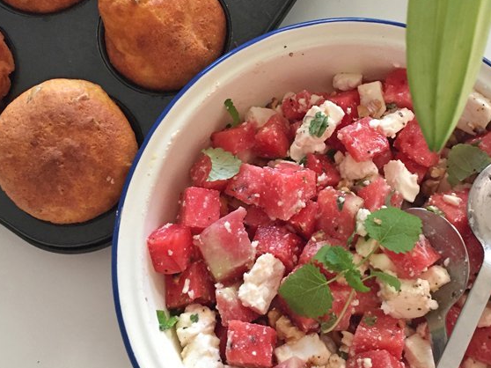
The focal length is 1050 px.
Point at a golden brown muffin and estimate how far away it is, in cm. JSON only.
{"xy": [62, 151], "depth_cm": 55.3}
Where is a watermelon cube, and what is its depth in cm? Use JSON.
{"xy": [227, 246], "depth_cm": 52.8}
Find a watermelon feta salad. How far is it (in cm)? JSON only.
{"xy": [327, 268], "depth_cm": 51.6}
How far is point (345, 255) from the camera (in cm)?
51.6
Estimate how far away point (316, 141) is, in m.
0.544
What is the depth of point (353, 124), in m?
0.546
